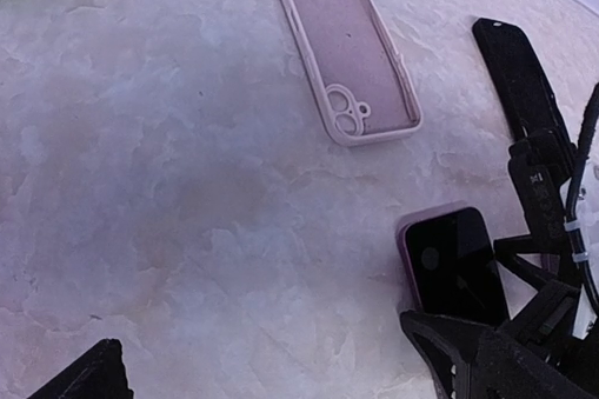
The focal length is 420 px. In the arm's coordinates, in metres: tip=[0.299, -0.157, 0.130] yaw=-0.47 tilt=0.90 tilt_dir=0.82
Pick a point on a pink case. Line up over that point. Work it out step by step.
Pink case: at (367, 101)
Going straight down, the gripper lands at: (225, 343)
Gap right in the image: about 0.093 m
Gap up in the image: about 0.157 m
Image right, in the arm's axes = (cos(yaw), sin(yaw)) = (cos(-0.47), sin(-0.47)) = (0.892, -0.453)
Image up, in the arm's axes = (-sin(yaw), cos(yaw)) = (0.453, 0.892)
Move = gap right * image right + gap up * image up = 0.093 * (0.892, -0.453) + 0.157 * (0.453, 0.892) = (0.154, 0.098) m
Target = tip + move = (0.299, -0.157) + (0.154, 0.098) = (0.453, -0.059) m
Length of the move = sqrt(0.154^2 + 0.098^2) = 0.183 m
Lined up already (within 0.02 m)? 0.183 >= 0.02, so no
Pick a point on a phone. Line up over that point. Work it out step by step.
Phone: at (448, 254)
Going straight down, the gripper lands at: (225, 343)
Gap right in the image: about 0.141 m
Gap up in the image: about 0.049 m
Image right, in the arm's axes = (cos(yaw), sin(yaw)) = (cos(-0.47), sin(-0.47)) = (0.892, -0.453)
Image up, in the arm's axes = (-sin(yaw), cos(yaw)) = (0.453, 0.892)
Move = gap right * image right + gap up * image up = 0.141 * (0.892, -0.453) + 0.049 * (0.453, 0.892) = (0.148, -0.020) m
Target = tip + move = (0.299, -0.157) + (0.148, -0.020) = (0.447, -0.177) m
Length of the move = sqrt(0.148^2 + (-0.020)^2) = 0.149 m
Lined up already (within 0.02 m)? 0.149 >= 0.02, so no
